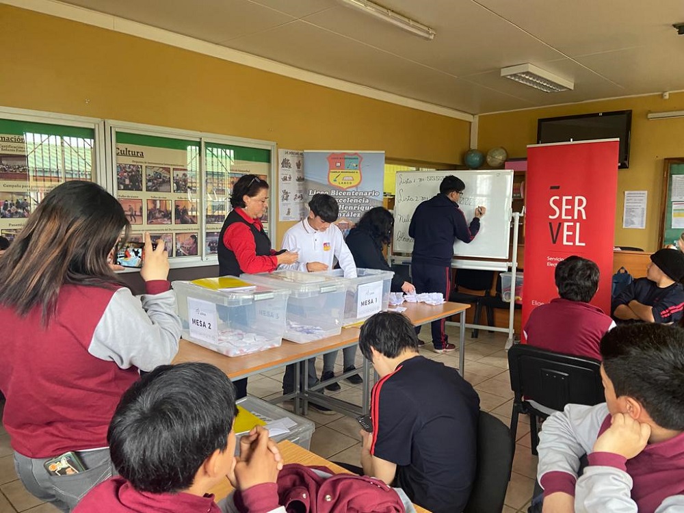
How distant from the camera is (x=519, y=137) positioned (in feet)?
24.1

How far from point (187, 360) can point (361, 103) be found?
4486 mm

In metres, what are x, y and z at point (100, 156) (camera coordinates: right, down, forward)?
(-1.86, -0.77, 3.79)

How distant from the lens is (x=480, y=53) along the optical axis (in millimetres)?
4625

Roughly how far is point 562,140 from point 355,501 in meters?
6.93

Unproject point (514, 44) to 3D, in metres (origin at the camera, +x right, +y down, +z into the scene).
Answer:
(1.54, -1.89, 4.36)

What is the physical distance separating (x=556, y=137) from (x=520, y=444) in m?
5.19

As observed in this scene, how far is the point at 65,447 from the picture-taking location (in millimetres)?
1283

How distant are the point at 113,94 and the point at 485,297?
4115 millimetres

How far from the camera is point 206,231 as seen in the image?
4602mm

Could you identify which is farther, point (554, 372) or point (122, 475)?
point (554, 372)

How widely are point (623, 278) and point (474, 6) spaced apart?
2.50 m

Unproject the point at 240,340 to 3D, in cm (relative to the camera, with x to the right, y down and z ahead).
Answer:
(-49, 40, 237)

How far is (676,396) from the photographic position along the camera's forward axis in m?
1.01

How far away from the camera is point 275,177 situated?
5070mm

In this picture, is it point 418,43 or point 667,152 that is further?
point 667,152

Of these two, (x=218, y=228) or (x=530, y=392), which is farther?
(x=218, y=228)

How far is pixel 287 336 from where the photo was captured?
259cm

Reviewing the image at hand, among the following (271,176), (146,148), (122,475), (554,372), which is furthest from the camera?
(271,176)

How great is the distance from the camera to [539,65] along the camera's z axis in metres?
5.06

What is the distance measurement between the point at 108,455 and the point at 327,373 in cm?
251

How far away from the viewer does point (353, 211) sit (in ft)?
17.5

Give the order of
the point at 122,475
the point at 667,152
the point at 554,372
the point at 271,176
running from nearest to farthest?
the point at 122,475
the point at 554,372
the point at 271,176
the point at 667,152
